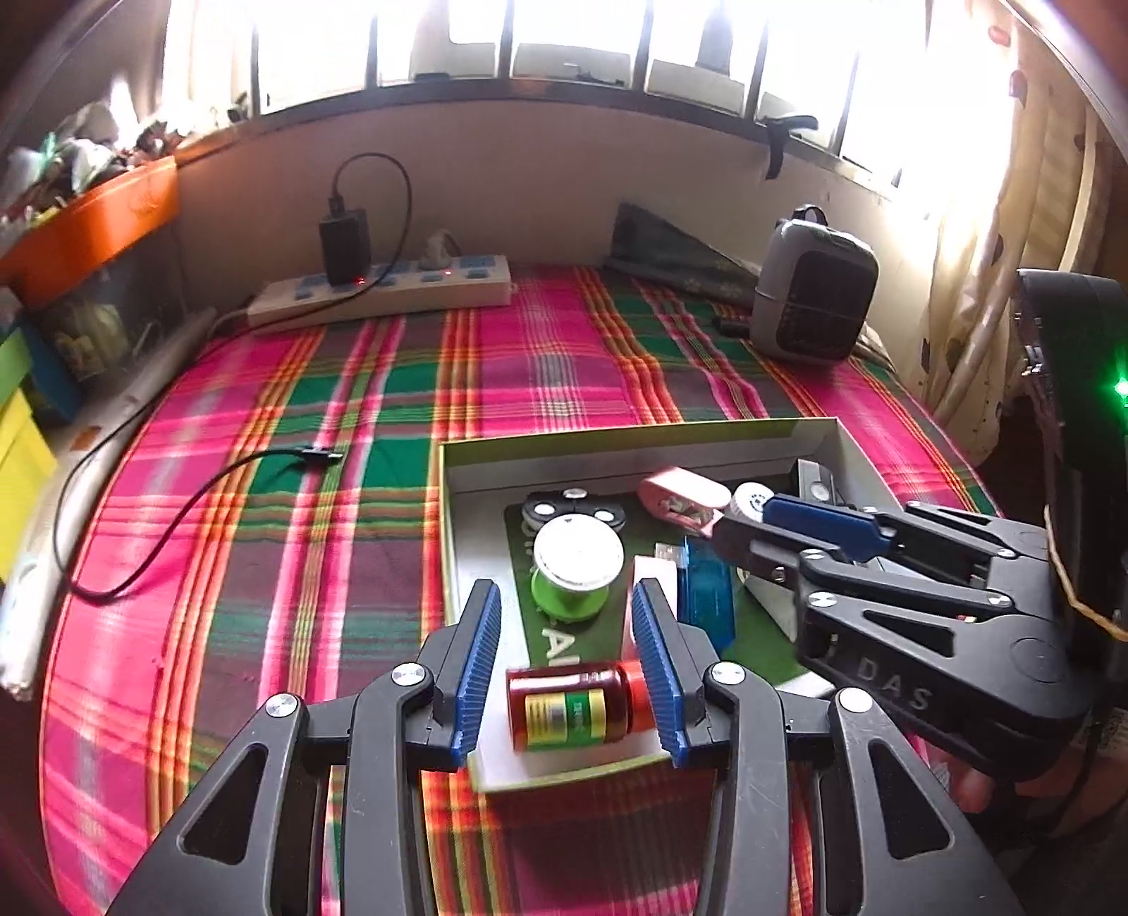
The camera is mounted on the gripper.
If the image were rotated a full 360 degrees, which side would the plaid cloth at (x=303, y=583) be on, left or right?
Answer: left
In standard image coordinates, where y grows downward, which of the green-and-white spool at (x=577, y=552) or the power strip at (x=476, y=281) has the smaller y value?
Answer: the power strip
